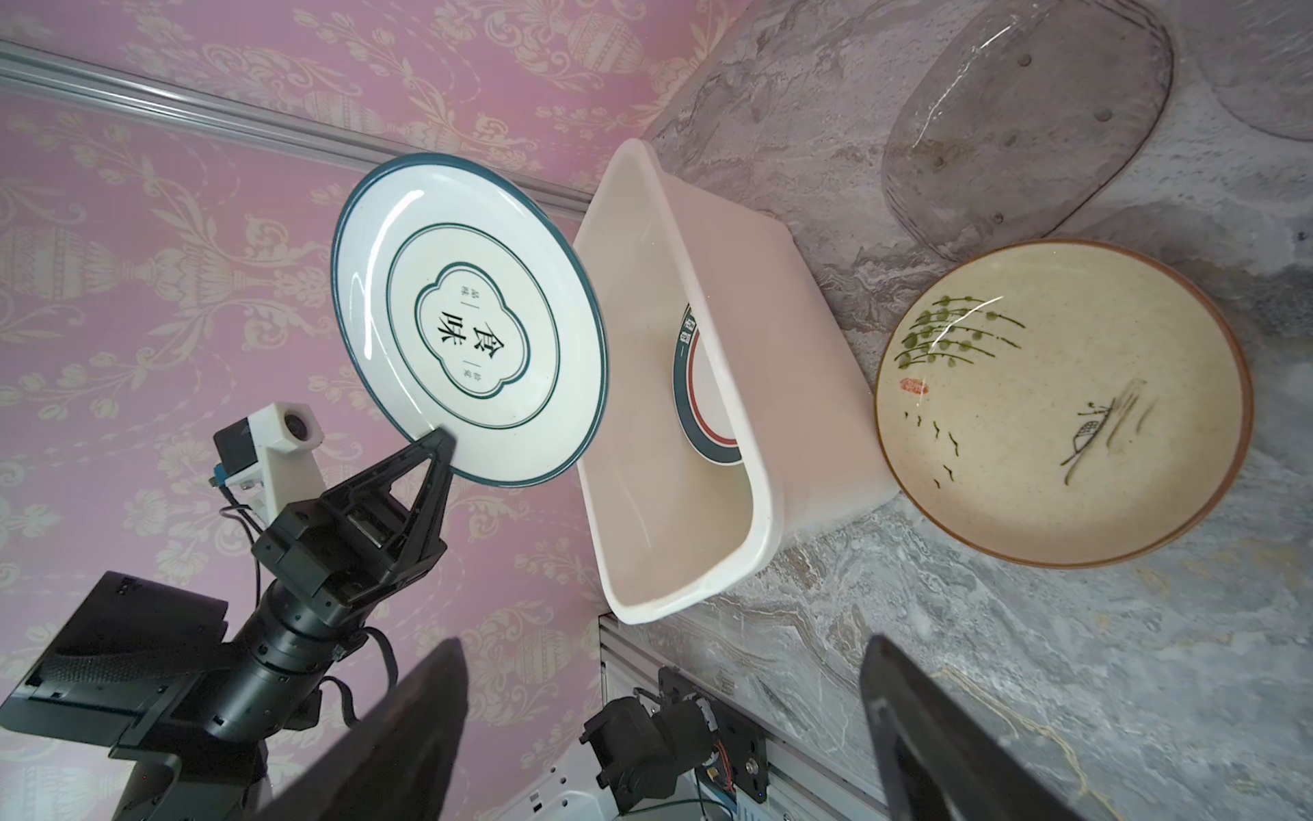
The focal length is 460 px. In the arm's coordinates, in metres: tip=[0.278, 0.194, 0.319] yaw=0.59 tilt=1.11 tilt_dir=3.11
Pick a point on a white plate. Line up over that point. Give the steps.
White plate: at (462, 292)
Where the gripper would land: (1118, 522)
Offset right in the image ≈ -0.191 m
Offset up in the image ≈ 0.121 m
Image right, in the arm's axes = (cos(yaw), sin(yaw)) = (cos(0.59), sin(0.59)) = (0.831, 0.556)
Image up, in the arm's axes = (-sin(yaw), cos(yaw)) = (-0.556, 0.831)
Move = offset right × image right + offset up × image up = -0.191 × (0.831, 0.556) + 0.121 × (-0.556, 0.831) = (-0.226, -0.006) m
New position = tip + move = (0.278, 0.194) + (-0.226, -0.006) = (0.052, 0.188) m
Length of the move = √((-0.226)² + (-0.006)²) = 0.226 m
Lined up already (within 0.02 m)? 0.226 ≥ 0.02, so no
